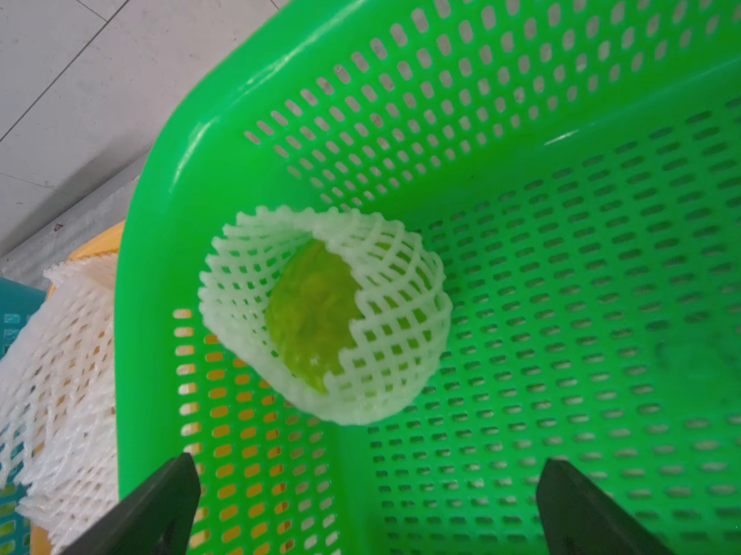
(1) Quick check: fingertips to the green basket at <645, 264>, along the approach axis, how far? (Unit: cm)
Solution: about 6.5cm
(2) To get the tool pointing straight at the green basket at <645, 264>, which way do I go and by how much? (Unit: cm)
Solution: 10.9cm to the right, 2.7cm up
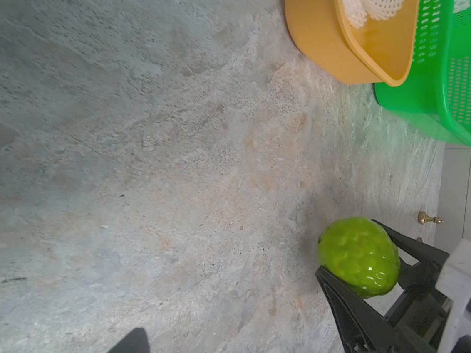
(3) Quick check: fingertips to the fruit, along the approach axis, how far? (Unit: cm)
Solution: about 12.6cm
